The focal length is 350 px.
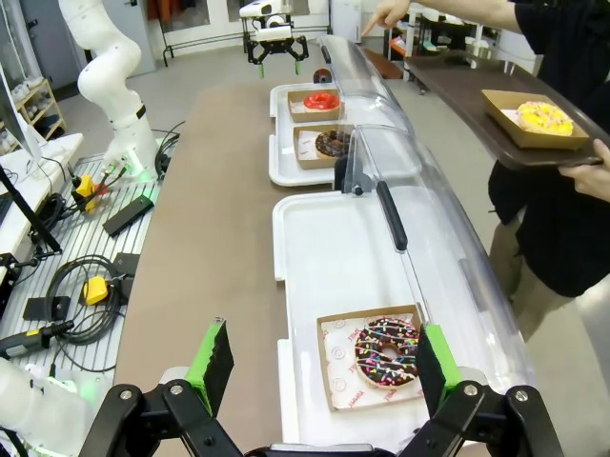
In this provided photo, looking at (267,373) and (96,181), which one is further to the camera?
(96,181)

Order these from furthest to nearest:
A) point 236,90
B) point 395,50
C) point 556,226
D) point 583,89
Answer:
point 395,50, point 236,90, point 556,226, point 583,89

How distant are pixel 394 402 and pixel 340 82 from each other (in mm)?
534

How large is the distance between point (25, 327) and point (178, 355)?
543mm

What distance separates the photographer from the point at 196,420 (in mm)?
86

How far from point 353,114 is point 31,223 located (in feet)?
2.32

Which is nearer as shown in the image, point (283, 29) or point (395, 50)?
point (283, 29)

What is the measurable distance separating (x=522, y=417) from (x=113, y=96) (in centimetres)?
99.9

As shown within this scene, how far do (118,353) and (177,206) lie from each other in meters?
0.32

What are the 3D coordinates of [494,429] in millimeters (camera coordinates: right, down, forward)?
(59, 62, 87)

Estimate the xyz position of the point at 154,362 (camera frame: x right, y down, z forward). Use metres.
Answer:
(-0.226, 0.185, 0.448)

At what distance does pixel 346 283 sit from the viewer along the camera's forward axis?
52.4cm

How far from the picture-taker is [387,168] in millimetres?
438

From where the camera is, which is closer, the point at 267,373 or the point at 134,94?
the point at 267,373

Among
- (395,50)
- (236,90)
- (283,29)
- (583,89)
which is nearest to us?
(583,89)

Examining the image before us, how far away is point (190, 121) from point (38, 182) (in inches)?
23.72

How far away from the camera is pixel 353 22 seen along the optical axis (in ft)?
11.23

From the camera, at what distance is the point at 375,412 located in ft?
1.29

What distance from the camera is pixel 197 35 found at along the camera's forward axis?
144.12 inches

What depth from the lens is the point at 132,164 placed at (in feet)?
3.04

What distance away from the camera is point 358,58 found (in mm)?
709

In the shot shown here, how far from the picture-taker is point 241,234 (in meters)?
0.61

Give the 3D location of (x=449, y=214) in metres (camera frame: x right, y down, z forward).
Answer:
(0.196, -0.030, 0.459)
